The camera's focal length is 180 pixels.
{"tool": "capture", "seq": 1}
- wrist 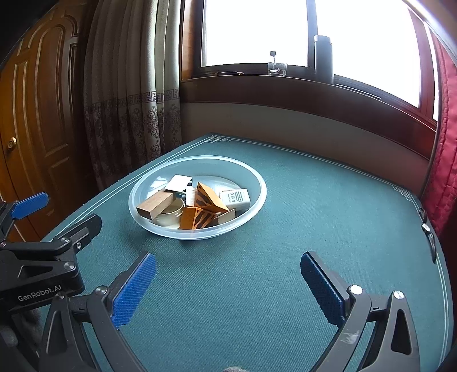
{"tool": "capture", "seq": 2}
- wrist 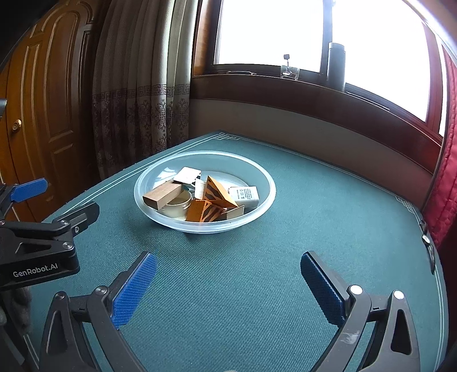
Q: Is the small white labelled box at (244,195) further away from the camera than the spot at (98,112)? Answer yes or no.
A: No
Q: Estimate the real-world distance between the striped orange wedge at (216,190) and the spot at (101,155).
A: About 966 mm.
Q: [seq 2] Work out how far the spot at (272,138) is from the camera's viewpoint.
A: 581 mm, roughly.
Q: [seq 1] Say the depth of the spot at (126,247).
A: Approximately 208 mm.
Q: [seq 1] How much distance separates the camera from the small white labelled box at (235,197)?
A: 258 mm, roughly.
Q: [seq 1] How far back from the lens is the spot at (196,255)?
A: I'd say 208 mm.
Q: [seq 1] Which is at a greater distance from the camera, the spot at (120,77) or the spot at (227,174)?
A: It would be the spot at (120,77).
